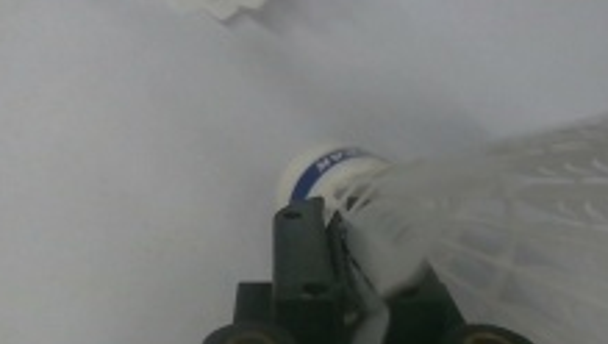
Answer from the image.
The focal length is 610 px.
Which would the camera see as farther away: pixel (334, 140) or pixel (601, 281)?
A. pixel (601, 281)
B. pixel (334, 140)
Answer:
B
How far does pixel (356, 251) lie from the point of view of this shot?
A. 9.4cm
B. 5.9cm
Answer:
A
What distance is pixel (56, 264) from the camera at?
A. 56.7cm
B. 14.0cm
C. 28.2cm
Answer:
B
